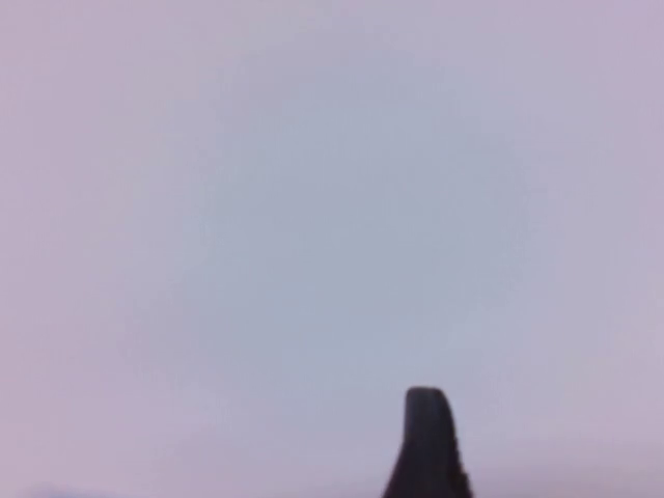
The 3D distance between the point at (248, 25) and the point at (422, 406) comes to 0.210 m.
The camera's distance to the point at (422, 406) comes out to 0.107 m.
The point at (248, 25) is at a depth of 0.269 m.
